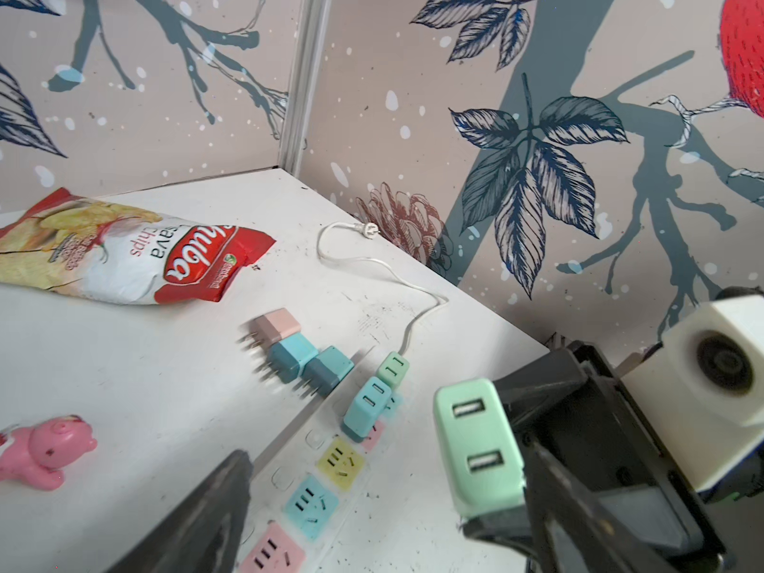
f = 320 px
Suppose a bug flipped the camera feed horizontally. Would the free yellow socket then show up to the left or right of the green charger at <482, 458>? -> right
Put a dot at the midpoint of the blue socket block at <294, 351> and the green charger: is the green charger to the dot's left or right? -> right
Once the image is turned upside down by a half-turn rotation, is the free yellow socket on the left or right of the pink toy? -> left
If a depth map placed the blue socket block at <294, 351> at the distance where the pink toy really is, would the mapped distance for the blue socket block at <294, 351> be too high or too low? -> too low
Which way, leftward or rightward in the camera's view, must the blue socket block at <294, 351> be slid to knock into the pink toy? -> leftward
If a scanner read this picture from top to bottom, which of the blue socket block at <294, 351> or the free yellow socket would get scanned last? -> the free yellow socket
